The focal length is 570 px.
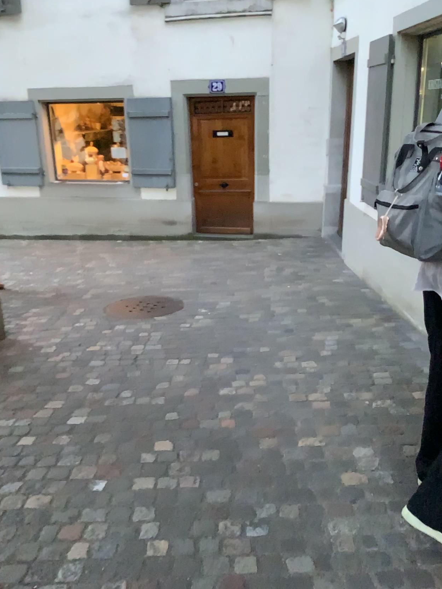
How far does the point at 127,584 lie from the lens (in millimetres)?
1860

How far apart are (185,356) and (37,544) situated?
1925mm

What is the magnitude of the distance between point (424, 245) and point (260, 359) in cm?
221

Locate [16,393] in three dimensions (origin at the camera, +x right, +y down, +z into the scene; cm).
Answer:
(-124, 60, 343)

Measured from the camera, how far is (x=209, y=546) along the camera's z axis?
79.1 inches

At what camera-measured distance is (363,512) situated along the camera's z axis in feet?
7.05

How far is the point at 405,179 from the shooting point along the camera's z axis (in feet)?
5.69

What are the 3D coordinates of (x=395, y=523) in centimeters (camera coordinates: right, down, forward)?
(63, 83, 208)

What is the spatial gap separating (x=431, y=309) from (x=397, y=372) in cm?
155

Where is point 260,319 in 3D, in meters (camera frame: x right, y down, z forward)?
(0.32, 0.20, 4.62)

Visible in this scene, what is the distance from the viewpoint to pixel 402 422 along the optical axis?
2.78 metres

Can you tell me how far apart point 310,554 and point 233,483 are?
0.51 metres

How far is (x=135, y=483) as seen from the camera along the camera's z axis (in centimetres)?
242

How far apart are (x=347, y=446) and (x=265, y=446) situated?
374 mm

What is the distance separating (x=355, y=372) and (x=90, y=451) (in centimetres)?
163

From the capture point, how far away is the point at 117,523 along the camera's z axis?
217cm

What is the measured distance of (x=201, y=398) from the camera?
3.22 metres

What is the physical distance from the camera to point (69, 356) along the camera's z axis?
401 centimetres
